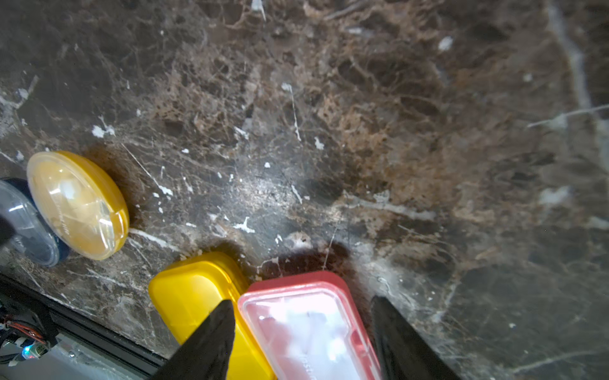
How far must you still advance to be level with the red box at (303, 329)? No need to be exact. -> Approximately 1 cm.
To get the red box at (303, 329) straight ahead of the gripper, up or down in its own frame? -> Down.
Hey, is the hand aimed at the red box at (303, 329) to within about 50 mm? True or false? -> True.
